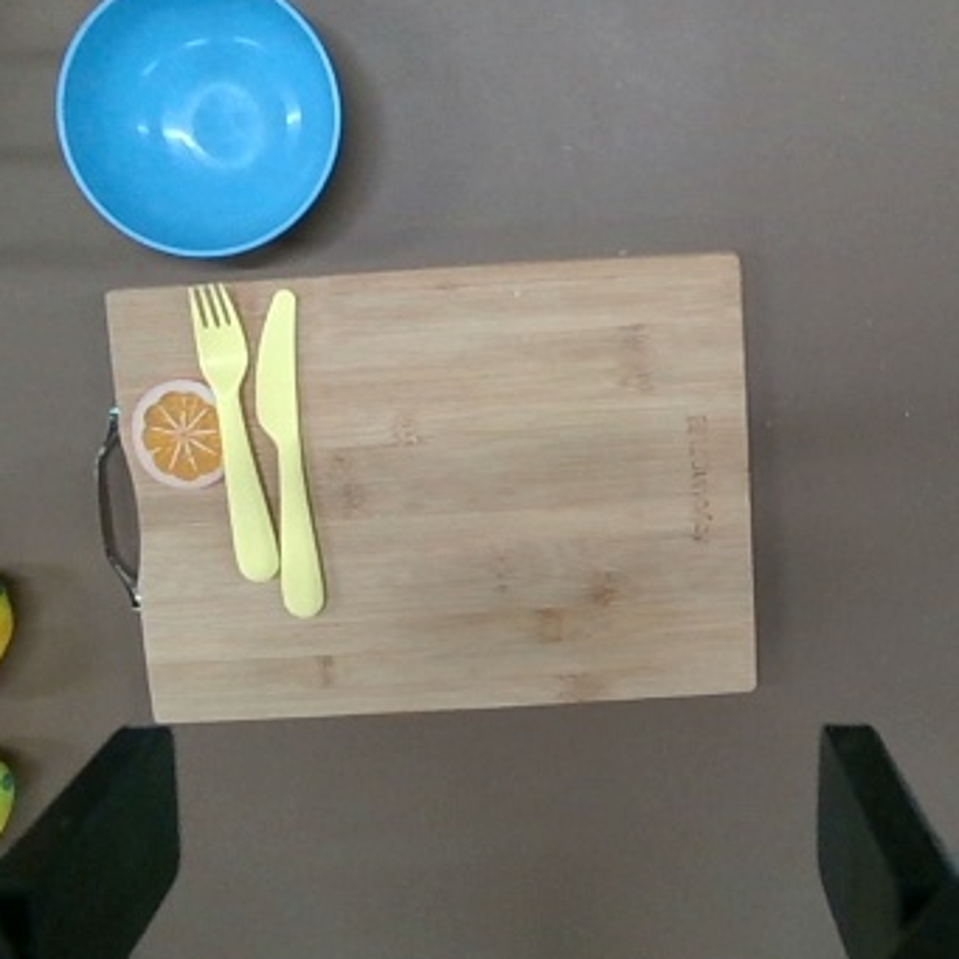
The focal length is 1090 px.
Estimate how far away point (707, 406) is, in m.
0.568
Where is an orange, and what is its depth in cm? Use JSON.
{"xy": [175, 431], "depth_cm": 56.8}
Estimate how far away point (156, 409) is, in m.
0.567
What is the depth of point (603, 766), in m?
0.606
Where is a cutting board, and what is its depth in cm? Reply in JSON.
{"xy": [524, 431], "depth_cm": 57.0}
